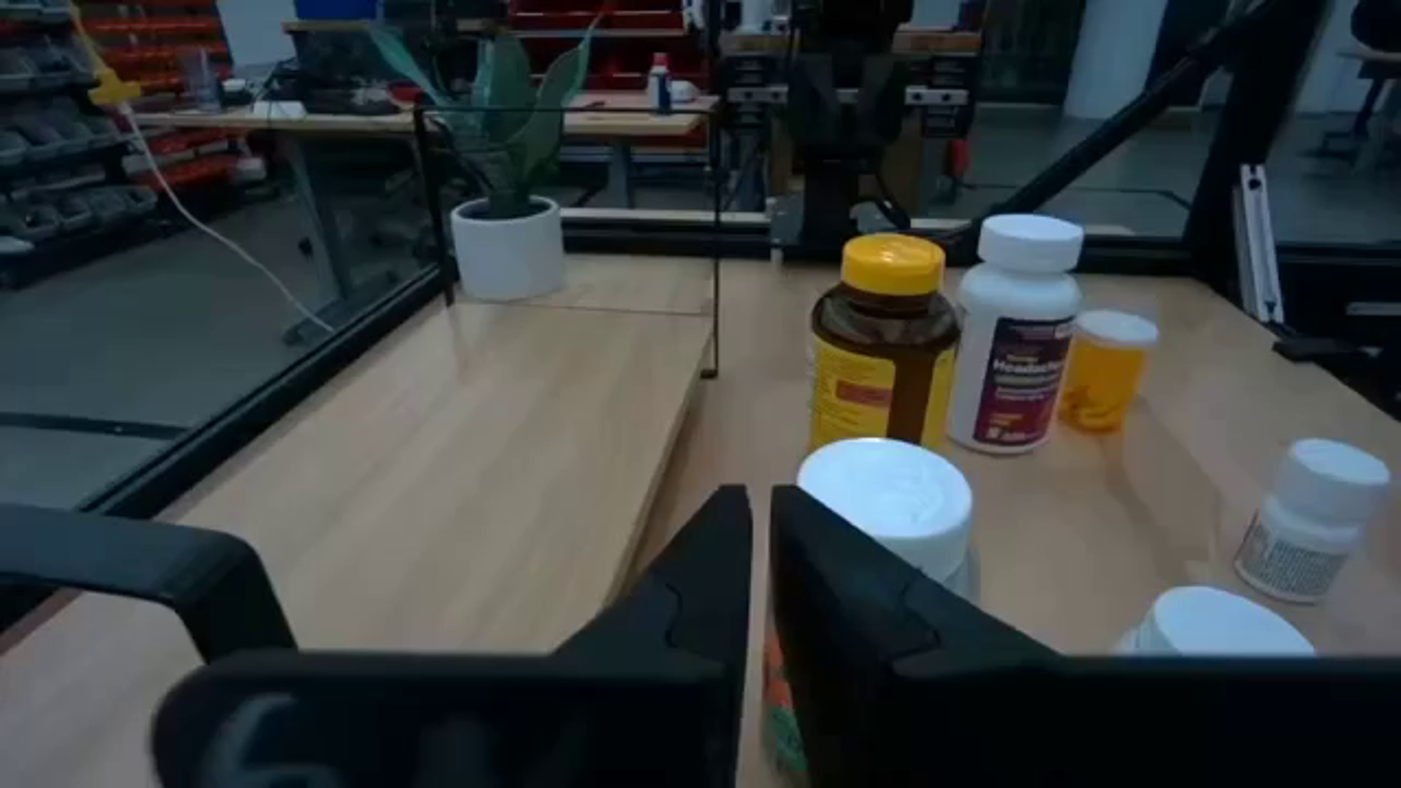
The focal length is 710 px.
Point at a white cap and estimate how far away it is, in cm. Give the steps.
Position in the image: (878, 480)
Opposite edges: (828, 445), (968, 538)
Size in the image = sqrt((968 - 828)^2 + (538 - 445)^2) = 168 px
True size ≈ 4.9 cm
Distance = focal length * true size / size in the image = 710 * 4.9 / 168 = 20.7 cm
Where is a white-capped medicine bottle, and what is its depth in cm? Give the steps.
Position in the image: (1019, 292)
Opposite edges: (1008, 451), (1025, 215)
Size in the image = sqrt((1025 - 1008)^2 + (451 - 215)^2) = 237 px
True size ≈ 13.6 cm
Distance = focal length * true size / size in the image = 710 * 13.6 / 237 = 40.7 cm
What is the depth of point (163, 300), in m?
3.15
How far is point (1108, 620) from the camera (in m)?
0.31
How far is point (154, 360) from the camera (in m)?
2.66
